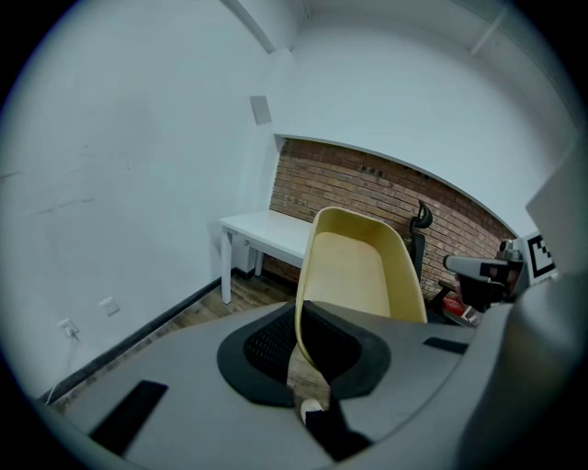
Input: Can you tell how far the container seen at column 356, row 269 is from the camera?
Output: Roughly 16.0 cm.
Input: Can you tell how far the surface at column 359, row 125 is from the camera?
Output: Roughly 76.7 cm.
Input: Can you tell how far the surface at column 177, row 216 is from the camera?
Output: Roughly 66.2 cm.
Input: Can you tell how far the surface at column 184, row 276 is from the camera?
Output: Roughly 81.1 cm.
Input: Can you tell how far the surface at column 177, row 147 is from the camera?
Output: Roughly 50.8 cm.
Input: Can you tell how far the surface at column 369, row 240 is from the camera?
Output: Roughly 18.2 cm.
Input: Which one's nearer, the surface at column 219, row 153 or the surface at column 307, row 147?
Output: The surface at column 219, row 153.
